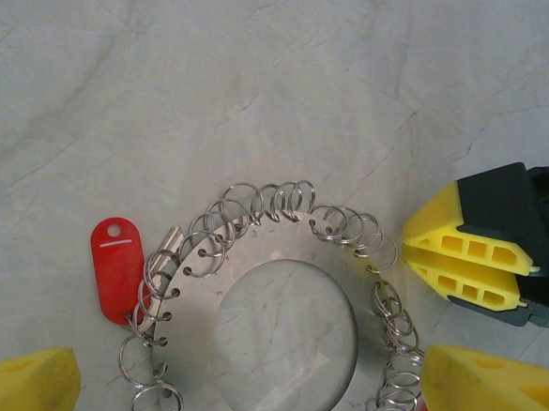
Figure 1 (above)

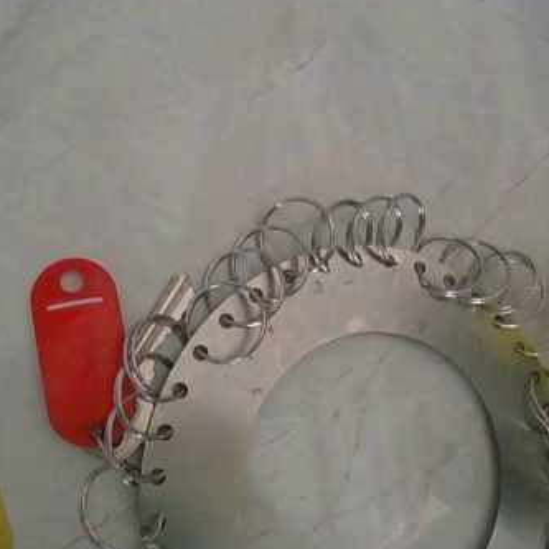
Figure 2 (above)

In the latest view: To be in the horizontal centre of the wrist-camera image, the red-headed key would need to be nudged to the right.
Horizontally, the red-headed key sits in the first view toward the left.
